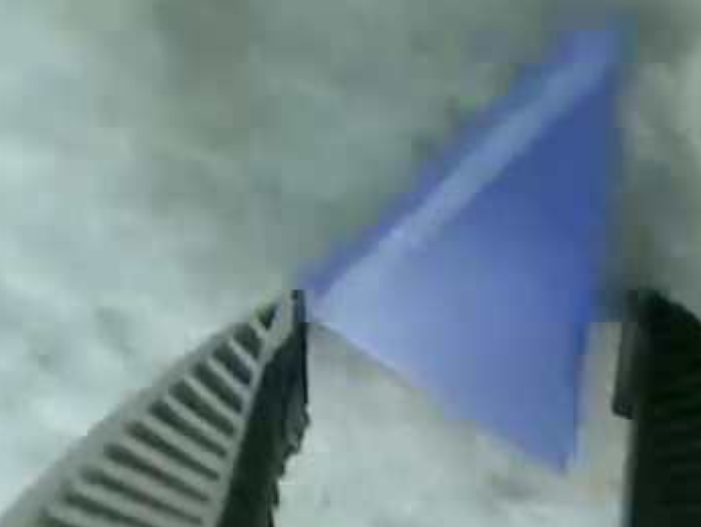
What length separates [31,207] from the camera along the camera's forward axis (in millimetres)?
110

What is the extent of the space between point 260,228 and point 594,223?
0.133 ft

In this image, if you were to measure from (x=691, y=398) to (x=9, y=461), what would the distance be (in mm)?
93

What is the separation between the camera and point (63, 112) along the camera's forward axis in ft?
0.335

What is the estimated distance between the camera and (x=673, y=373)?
0.105m

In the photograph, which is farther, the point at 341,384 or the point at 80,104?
the point at 341,384

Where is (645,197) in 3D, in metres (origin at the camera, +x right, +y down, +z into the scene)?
(0.037, -0.008, 0.112)

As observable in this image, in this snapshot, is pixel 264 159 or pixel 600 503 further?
pixel 600 503

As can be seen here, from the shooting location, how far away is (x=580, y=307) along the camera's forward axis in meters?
0.113

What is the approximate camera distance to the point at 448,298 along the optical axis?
0.370 ft

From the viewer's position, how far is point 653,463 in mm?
92

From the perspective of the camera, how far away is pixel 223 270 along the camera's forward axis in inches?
4.59

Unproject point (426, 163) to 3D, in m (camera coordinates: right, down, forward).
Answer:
(0.009, -0.012, 0.108)

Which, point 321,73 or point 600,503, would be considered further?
point 600,503

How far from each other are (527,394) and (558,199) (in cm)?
2.8

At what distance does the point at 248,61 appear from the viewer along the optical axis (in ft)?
0.327

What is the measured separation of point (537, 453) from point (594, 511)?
0.028 meters

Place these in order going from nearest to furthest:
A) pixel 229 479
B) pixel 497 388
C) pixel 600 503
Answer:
pixel 229 479 < pixel 497 388 < pixel 600 503

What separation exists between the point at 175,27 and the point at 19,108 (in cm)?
2.0

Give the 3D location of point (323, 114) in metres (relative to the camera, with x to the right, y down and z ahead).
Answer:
(-0.003, -0.017, 0.104)

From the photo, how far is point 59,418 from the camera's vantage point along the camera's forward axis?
0.130m

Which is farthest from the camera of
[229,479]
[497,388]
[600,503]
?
[600,503]

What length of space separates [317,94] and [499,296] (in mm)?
33
